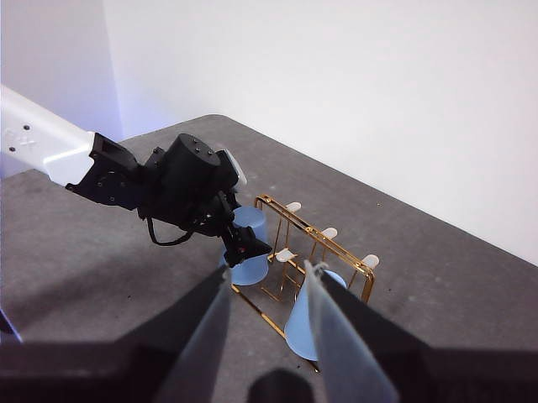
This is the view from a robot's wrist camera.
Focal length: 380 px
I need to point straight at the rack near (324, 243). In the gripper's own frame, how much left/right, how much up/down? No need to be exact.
Go 70 mm right and 181 mm down.
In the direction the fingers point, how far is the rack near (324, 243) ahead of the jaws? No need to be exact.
Estimated 364 mm.
